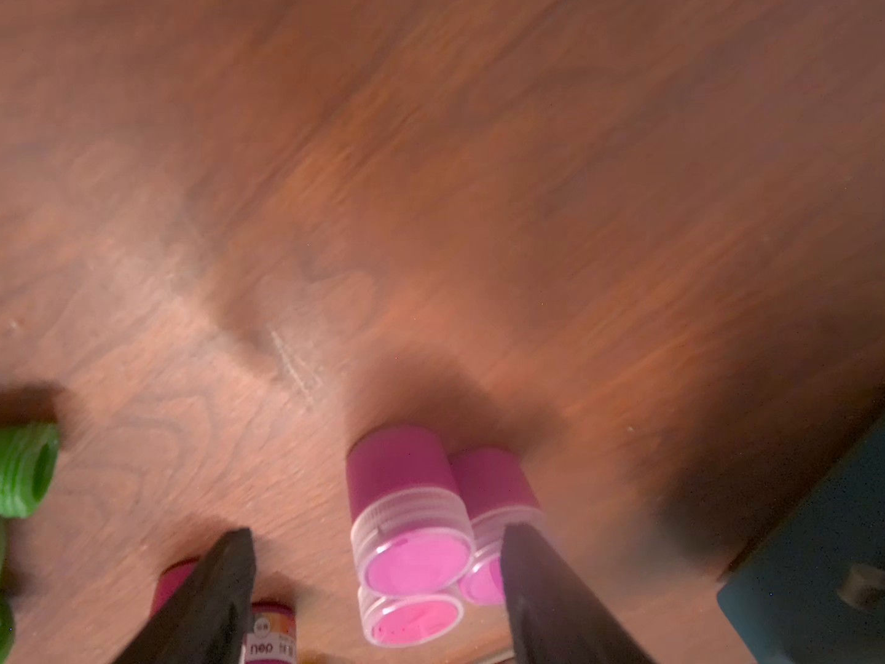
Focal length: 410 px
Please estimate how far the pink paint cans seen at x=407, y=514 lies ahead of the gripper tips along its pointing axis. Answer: 1.0 centimetres.
